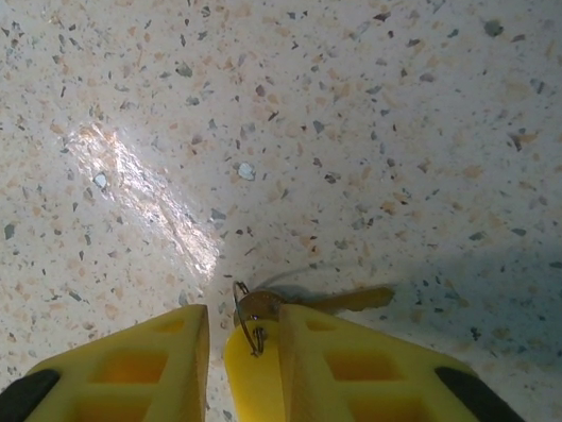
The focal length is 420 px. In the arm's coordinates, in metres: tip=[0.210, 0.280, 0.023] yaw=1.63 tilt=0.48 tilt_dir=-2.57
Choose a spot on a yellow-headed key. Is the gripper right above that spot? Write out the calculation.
Yellow-headed key: pixel (252, 369)
Going straight down, the gripper lands at: (249, 315)
Gap right in the picture ≈ 0.001 m
Gap up in the picture ≈ -0.012 m
Picture right, in the arm's axes = (cos(yaw), sin(yaw)) = (cos(1.63), sin(1.63)) = (-0.059, 0.998)
Picture up, in the arm's axes = (-sin(yaw), cos(yaw)) = (-0.998, -0.059)
Move = gap right · picture right + gap up · picture up = 0.001 · (-0.059, 0.998) + (-0.012) · (-0.998, -0.059) = (0.012, 0.002) m
Target = tip + move = (0.210, 0.280) + (0.012, 0.002) = (0.222, 0.282) m
Length of the move = √(0.012² + 0.002²) = 0.012 m
Lined up (within 0.02 m)? 0.012 < 0.02, so yes
